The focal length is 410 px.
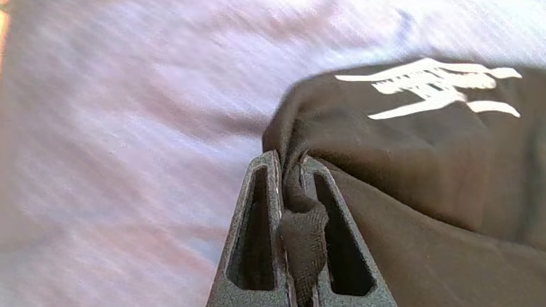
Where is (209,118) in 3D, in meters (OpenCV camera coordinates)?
(-0.035, -0.019, 0.225)

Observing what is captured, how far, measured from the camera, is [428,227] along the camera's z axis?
0.217 meters

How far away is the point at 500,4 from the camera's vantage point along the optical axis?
12.65 inches

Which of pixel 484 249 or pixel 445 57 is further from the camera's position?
pixel 445 57

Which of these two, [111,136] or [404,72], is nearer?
[111,136]

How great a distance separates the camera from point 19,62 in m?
0.219

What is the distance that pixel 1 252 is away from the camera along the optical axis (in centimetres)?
19.0

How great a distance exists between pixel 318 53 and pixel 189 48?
80 millimetres

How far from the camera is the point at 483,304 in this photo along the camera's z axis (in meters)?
0.218

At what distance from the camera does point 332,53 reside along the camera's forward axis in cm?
26.5

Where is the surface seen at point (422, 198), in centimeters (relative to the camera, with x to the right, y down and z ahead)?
(7.7, 2.4, 21.7)

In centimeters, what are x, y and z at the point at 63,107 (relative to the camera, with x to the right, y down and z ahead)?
(-10.9, -2.4, 20.8)

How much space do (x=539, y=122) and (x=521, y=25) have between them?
3.21 inches

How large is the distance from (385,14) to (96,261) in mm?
237

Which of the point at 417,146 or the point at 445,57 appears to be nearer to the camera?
the point at 417,146

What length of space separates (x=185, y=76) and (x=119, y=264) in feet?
0.348

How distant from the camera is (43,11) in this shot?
233 millimetres

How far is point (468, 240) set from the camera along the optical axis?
9.00 inches

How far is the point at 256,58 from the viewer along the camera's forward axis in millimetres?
246

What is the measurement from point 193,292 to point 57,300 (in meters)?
0.062

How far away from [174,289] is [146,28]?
14.3 cm
